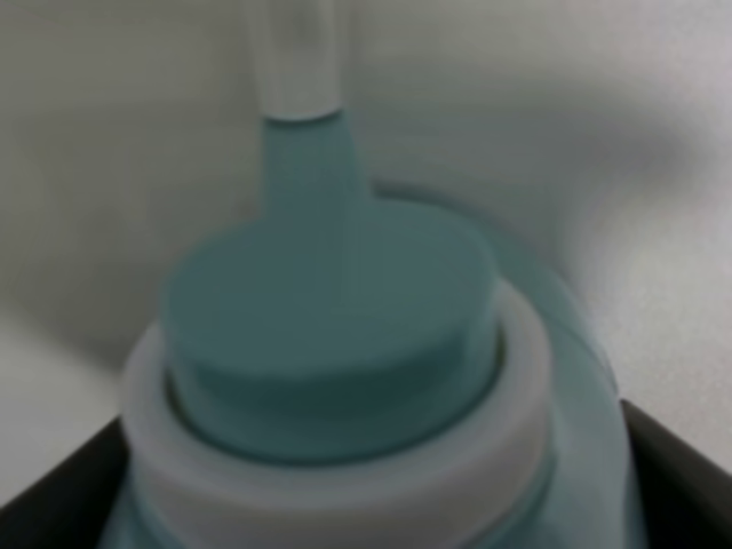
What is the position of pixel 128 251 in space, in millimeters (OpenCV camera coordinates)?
(-41, -4, 121)

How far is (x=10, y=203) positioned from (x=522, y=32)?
3.40 inches

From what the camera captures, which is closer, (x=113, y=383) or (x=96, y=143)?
(x=96, y=143)

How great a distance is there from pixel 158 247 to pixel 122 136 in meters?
0.020

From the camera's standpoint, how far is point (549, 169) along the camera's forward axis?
0.108 m

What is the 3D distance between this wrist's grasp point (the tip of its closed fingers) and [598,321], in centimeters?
4.3

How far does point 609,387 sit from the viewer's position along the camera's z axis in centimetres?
12.7

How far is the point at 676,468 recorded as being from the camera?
0.307 ft

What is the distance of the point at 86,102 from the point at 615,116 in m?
0.080

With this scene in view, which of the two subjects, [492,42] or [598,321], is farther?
[598,321]

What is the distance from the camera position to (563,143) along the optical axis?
0.346 feet

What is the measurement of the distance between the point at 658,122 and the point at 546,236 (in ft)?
0.077

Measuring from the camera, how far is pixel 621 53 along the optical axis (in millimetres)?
98

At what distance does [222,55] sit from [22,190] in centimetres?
4.3

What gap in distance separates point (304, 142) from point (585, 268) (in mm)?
50

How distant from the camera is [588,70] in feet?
0.327

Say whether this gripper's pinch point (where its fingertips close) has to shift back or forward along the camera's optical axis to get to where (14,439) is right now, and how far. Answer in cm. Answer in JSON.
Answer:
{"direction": "forward", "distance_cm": 2.7}

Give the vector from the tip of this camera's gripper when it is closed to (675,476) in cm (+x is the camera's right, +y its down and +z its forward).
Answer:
(3.8, -0.3, -2.7)

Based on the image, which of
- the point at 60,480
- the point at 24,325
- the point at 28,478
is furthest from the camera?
the point at 28,478

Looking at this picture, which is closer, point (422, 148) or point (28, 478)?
point (422, 148)

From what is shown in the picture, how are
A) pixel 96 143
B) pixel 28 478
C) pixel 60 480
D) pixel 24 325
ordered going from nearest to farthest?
pixel 60 480 → pixel 96 143 → pixel 24 325 → pixel 28 478

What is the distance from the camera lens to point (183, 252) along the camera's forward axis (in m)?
0.120

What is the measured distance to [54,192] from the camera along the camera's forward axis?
0.381 ft

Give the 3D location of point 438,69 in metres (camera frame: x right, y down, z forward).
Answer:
(0.010, -0.030, 0.101)

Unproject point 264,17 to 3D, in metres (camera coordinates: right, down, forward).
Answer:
(-0.015, -0.036, 0.098)

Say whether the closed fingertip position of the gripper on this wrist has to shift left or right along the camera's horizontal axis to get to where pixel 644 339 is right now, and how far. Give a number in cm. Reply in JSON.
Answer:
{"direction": "right", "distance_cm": 4.6}

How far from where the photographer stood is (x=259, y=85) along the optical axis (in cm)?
10.3
